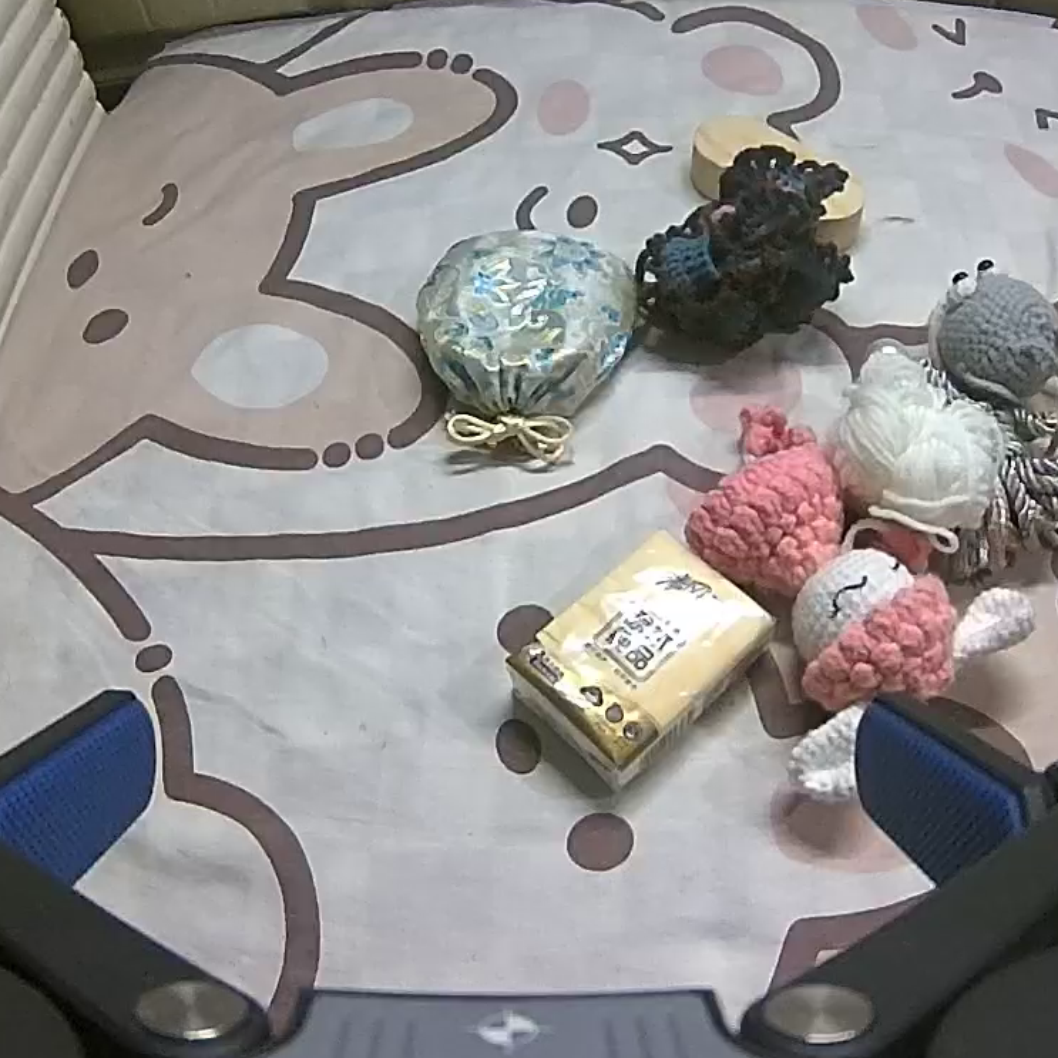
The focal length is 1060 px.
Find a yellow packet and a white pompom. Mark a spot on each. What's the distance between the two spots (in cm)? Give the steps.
Yellow packet: at (637, 658), depth ≈ 33.5 cm
White pompom: at (914, 452), depth ≈ 33.9 cm
Offset across the image ≈ 11.6 cm
Depth offset = 33.9 − 33.5 = 0.4 cm
Straight-line distance = √(offset across the image² + depth offset²) = √(11.6² + 0.4²) = 11.6 cm
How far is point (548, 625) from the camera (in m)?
0.347
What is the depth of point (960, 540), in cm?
35.3
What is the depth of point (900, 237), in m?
0.476
